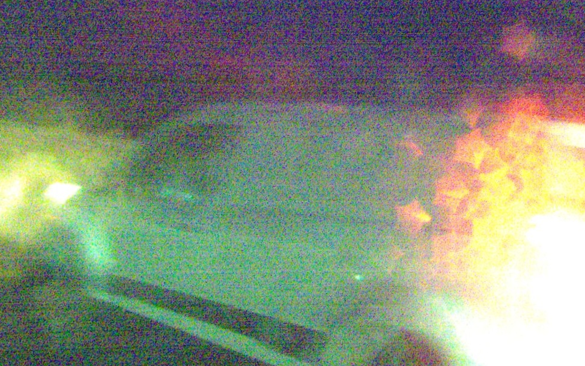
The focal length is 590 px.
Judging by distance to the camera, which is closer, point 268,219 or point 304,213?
point 304,213

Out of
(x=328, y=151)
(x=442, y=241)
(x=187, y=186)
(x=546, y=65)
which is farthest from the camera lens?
(x=187, y=186)

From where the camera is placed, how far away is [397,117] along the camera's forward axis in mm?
3136

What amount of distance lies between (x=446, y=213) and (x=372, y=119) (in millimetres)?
708

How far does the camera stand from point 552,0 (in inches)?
93.3

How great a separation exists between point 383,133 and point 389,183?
28 centimetres

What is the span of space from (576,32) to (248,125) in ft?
6.71

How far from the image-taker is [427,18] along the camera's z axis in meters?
2.90

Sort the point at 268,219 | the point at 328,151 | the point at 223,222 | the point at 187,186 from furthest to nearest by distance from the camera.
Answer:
1. the point at 187,186
2. the point at 223,222
3. the point at 268,219
4. the point at 328,151

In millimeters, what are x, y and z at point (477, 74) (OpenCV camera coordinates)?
(899, -507, 2778)

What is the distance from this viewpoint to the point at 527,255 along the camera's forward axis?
249 centimetres

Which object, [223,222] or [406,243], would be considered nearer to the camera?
[406,243]

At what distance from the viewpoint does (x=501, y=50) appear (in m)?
2.69

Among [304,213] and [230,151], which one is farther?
[230,151]

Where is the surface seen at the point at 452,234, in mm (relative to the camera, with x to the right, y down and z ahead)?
(758, 235, 2744)

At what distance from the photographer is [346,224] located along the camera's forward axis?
10.3 ft

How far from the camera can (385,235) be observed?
297 cm

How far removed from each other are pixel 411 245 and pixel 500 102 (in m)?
0.80

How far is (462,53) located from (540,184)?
2.47ft

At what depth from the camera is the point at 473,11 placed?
2.67 metres

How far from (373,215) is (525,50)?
1096 mm

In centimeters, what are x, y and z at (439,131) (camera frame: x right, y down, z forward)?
(75, -25, 295)

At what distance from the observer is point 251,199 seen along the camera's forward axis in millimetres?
3621
